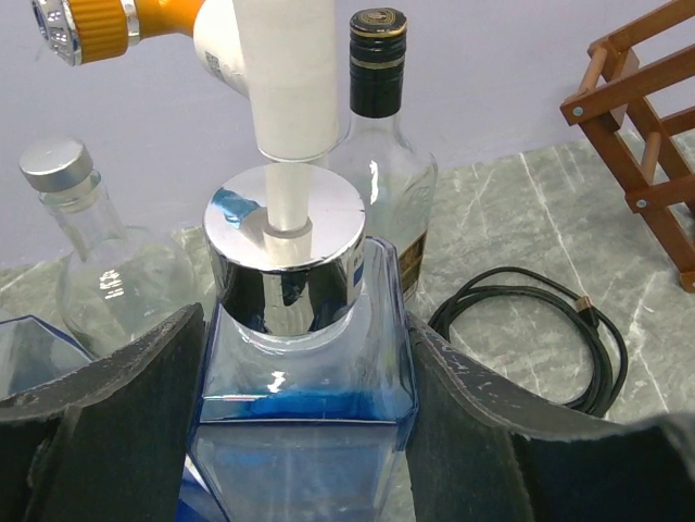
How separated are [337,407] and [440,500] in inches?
1.10

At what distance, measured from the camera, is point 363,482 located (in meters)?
0.125

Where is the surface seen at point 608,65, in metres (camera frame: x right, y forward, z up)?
(0.245, 0.452, 0.183)

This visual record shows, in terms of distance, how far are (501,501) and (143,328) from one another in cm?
29.5

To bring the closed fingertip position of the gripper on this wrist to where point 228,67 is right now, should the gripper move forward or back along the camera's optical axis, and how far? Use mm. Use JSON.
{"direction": "forward", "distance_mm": 26}

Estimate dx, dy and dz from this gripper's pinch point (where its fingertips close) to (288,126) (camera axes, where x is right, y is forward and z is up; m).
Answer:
(-0.008, 0.027, 0.069)

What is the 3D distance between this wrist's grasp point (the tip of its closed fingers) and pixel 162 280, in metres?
0.193

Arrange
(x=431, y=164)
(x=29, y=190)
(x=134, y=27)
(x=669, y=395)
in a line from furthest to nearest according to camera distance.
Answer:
1. (x=29, y=190)
2. (x=669, y=395)
3. (x=431, y=164)
4. (x=134, y=27)

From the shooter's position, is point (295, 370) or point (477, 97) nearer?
point (295, 370)

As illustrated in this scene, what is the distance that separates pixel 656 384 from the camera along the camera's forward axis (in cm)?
40.4

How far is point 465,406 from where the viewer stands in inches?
3.09

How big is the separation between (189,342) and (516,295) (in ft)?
1.309

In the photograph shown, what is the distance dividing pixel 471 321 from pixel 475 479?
388 mm

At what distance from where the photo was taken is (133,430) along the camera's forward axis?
86 millimetres

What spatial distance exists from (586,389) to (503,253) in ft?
0.530

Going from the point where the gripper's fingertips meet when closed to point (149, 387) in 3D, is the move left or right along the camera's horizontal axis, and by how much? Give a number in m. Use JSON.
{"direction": "left", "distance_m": 0.027}

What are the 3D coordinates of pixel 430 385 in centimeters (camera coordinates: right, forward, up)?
(1.8, 10.3, -2.7)

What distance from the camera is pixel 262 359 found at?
4.28 inches

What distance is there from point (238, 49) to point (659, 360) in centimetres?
43.2

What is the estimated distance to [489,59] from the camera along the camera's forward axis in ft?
1.681

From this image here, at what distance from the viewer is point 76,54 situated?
0.198m

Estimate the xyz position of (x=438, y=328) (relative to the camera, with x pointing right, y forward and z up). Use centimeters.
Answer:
(8.3, 43.5, -6.2)

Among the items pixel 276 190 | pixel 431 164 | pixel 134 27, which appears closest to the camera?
pixel 276 190

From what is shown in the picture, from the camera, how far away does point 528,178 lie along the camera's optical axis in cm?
58.5

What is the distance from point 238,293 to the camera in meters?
0.096

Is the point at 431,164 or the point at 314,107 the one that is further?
the point at 431,164

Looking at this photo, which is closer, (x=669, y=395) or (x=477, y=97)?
(x=669, y=395)
